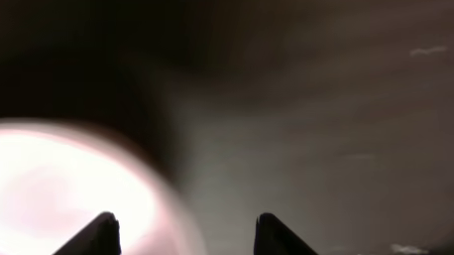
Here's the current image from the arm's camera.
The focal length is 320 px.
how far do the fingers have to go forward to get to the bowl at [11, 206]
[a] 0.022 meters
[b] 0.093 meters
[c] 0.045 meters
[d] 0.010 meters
c
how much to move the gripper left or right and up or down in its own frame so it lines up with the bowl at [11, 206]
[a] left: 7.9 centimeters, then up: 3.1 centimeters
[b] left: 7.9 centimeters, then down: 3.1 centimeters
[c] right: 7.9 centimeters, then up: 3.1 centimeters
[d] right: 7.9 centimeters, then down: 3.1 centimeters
b
